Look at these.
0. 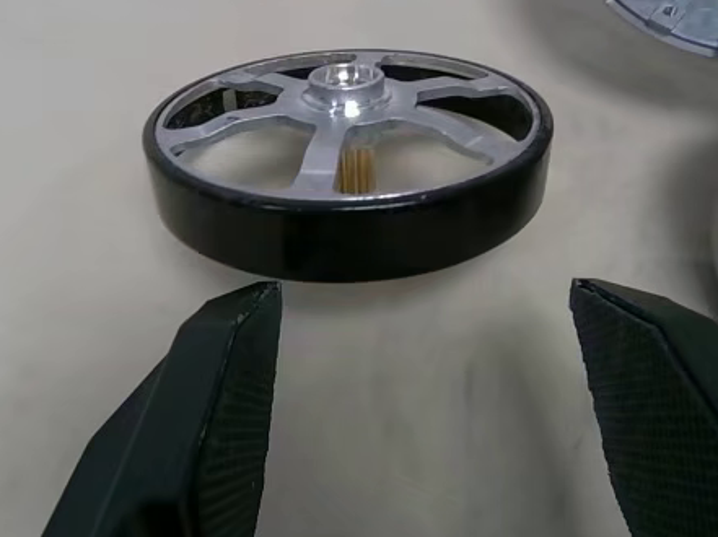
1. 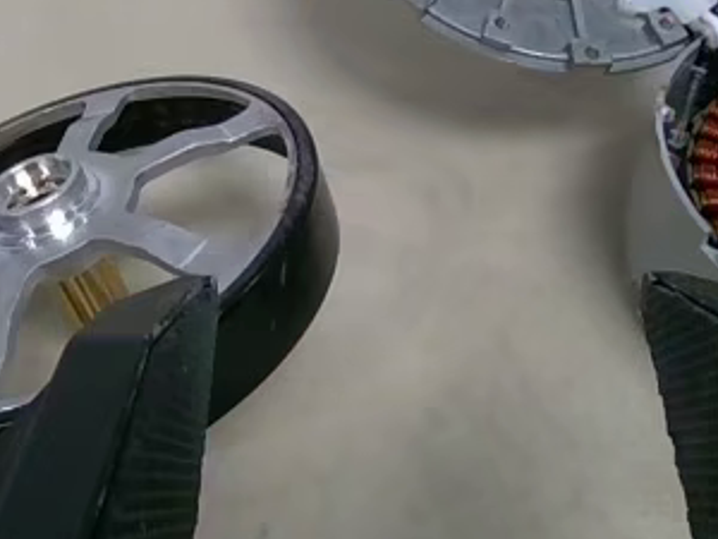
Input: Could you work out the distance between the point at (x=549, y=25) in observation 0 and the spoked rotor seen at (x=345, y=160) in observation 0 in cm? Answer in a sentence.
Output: A straight line from the point at (x=549, y=25) in observation 0 to the spoked rotor seen at (x=345, y=160) in observation 0 would be 9.6 cm long.
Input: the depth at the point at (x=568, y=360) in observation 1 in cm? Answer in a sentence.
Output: The camera's distance to the point at (x=568, y=360) in observation 1 comes out to 15.3 cm.
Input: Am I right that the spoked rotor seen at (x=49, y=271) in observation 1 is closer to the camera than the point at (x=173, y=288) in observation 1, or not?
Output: No
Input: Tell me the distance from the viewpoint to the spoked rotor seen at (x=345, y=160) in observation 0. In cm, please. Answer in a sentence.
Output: The spoked rotor seen at (x=345, y=160) in observation 0 lies at roughly 12.2 cm from the camera.
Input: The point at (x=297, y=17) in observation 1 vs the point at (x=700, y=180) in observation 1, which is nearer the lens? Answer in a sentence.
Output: Comparing the point at (x=297, y=17) in observation 1 and the point at (x=700, y=180) in observation 1, the smaller distance from the camera belongs to the point at (x=700, y=180) in observation 1.
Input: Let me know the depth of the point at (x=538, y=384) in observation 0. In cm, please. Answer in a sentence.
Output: Looking through the camera, the point at (x=538, y=384) in observation 0 is about 11.6 cm away.
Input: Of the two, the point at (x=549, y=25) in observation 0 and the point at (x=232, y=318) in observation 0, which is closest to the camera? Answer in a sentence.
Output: Between the point at (x=232, y=318) in observation 0 and the point at (x=549, y=25) in observation 0, the nearer to the camera turns out to be the point at (x=232, y=318) in observation 0.
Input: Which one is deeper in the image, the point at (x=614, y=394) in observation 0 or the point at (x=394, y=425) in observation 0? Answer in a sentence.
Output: Of the pair the point at (x=394, y=425) in observation 0 and the point at (x=614, y=394) in observation 0, the one farther out is the point at (x=394, y=425) in observation 0.
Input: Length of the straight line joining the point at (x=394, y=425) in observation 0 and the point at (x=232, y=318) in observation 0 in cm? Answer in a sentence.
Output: Measured point to point, the point at (x=394, y=425) in observation 0 and the point at (x=232, y=318) in observation 0 are 4.2 cm apart.
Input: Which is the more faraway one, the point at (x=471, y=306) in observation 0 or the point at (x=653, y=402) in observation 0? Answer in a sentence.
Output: As for the point at (x=471, y=306) in observation 0 and the point at (x=653, y=402) in observation 0, the farther away is the point at (x=471, y=306) in observation 0.
